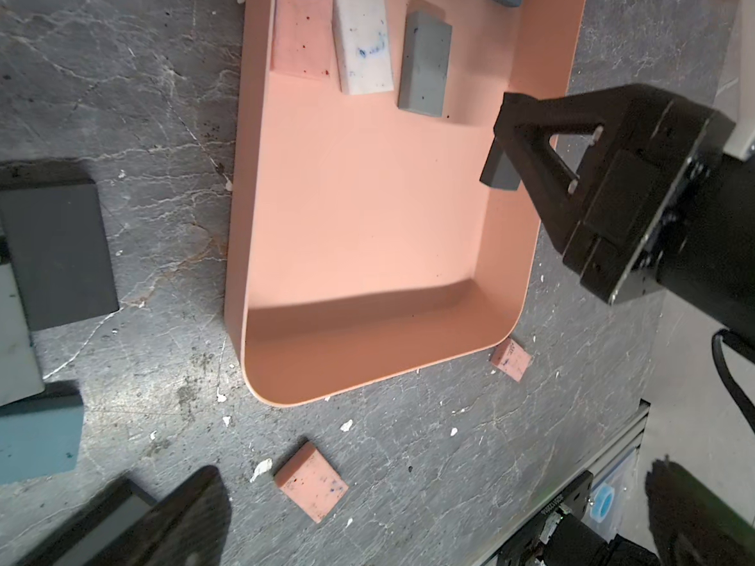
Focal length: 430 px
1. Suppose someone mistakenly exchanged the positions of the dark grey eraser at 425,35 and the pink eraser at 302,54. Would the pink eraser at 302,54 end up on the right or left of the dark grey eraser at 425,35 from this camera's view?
right
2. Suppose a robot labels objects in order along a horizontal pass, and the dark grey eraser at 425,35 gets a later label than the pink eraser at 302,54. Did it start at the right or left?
left
